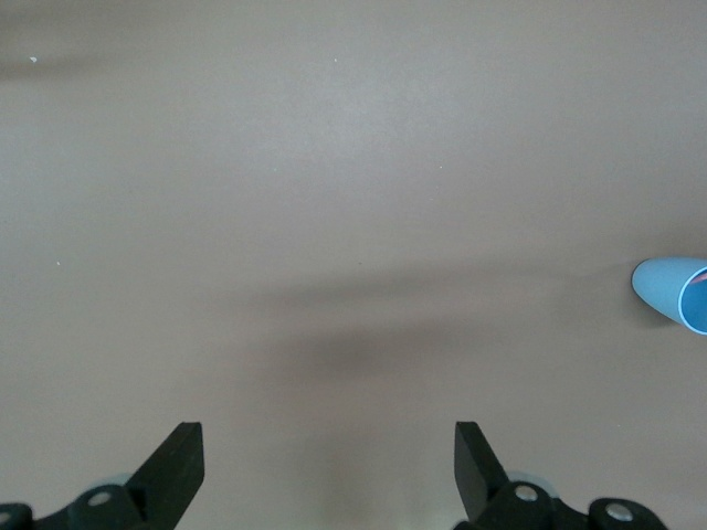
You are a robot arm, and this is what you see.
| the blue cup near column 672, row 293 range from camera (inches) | 18.4 |
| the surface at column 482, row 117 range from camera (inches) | 20.1 |
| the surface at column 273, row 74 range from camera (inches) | 19.9 |
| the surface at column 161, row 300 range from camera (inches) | 22.4 |
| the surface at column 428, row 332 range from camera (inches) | 22.5 |
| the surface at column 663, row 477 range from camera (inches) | 24.1 |
